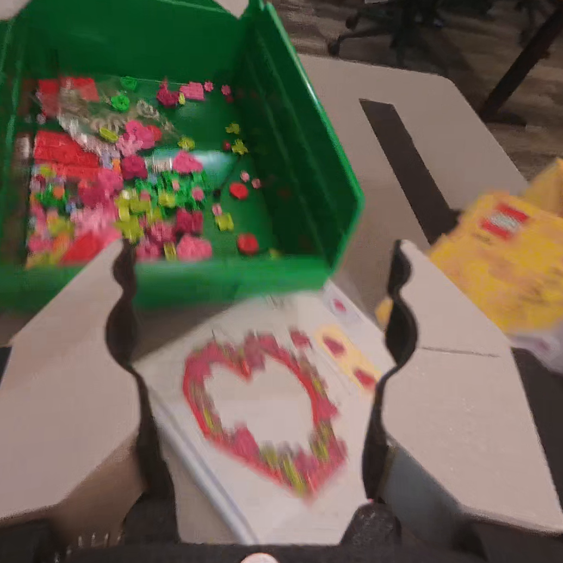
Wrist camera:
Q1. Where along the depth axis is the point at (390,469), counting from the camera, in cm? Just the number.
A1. 7.2

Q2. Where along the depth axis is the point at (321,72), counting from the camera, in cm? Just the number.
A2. 54.8

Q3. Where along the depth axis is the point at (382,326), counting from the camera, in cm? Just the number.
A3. 34.0

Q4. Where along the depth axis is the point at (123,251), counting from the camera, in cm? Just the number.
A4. 12.0

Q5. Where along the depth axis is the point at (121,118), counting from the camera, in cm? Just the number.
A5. 38.1

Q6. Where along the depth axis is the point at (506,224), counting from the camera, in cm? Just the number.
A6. 25.0

